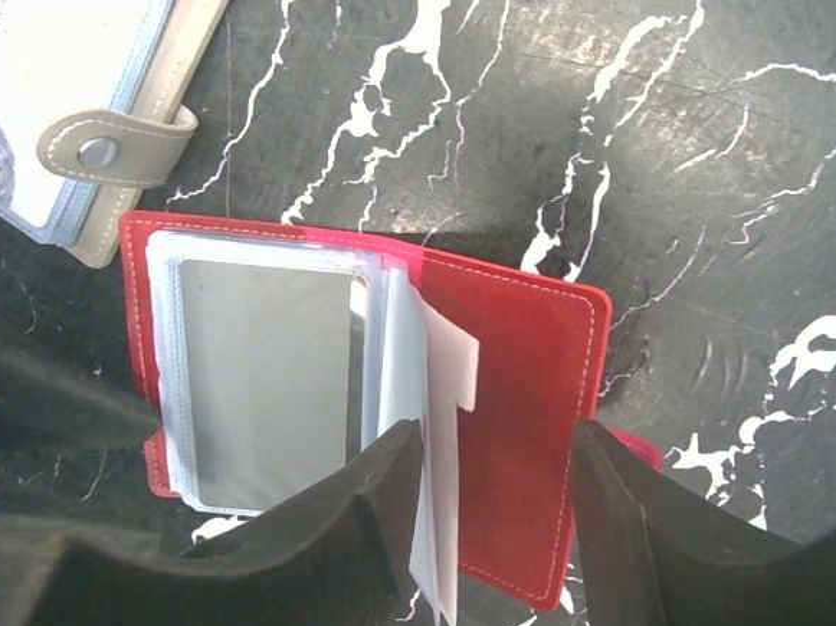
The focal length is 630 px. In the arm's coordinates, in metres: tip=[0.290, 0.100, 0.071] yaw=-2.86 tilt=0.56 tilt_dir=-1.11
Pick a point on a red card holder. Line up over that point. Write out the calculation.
Red card holder: at (534, 317)
Going straight down, the gripper lands at: (481, 393)
Error right in the image ≈ 0.014 m
Error up in the image ≈ 0.022 m
Image right, in the arm's axes = (cos(yaw), sin(yaw)) = (cos(-2.86), sin(-2.86)) = (-0.961, -0.278)
Image up, in the arm's axes = (-sin(yaw), cos(yaw)) = (0.278, -0.961)
Move = error right * image right + error up * image up = 0.014 * (-0.961, -0.278) + 0.022 * (0.278, -0.961) = (-0.007, -0.025) m
New position = tip + move = (0.290, 0.100) + (-0.007, -0.025) = (0.283, 0.075) m
Distance to move = sqrt((-0.007)^2 + (-0.025)^2) = 0.026 m
Already lined up (within 0.02 m)? 0.026 >= 0.02, so no
